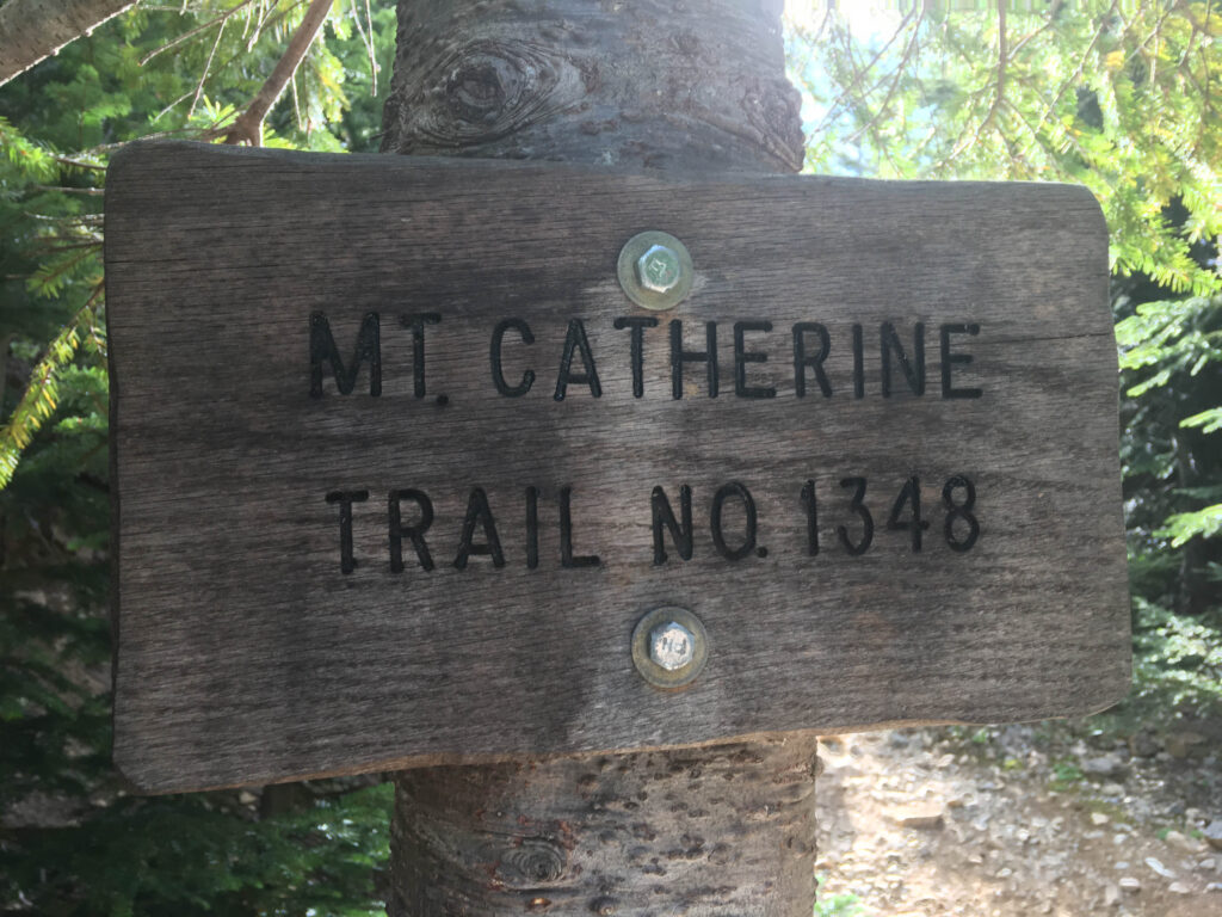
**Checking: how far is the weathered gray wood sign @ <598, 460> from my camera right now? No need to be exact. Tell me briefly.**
Approximately 47 cm.

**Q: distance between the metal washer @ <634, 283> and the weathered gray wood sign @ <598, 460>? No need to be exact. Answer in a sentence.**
They're about 6 cm apart.

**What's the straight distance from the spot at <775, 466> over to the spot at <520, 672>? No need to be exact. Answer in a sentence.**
It's about 11 cm.

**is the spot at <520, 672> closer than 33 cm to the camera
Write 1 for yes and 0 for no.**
0

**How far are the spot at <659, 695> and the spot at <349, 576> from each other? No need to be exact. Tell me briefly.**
roughly 11 cm

